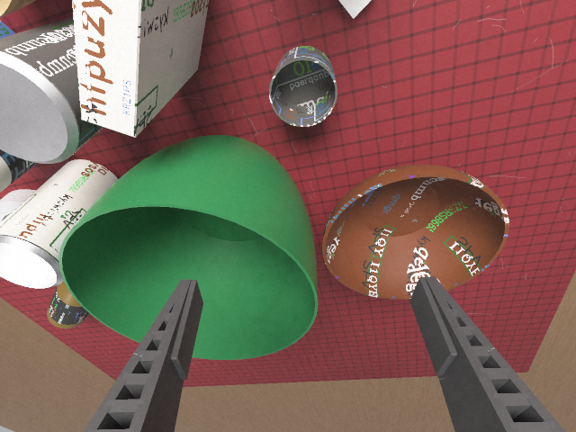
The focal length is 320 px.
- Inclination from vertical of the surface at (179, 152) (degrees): 9°
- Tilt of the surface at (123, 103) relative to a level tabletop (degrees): 0°
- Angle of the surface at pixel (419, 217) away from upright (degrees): 90°
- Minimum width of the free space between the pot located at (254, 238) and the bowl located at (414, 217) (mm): 11 mm
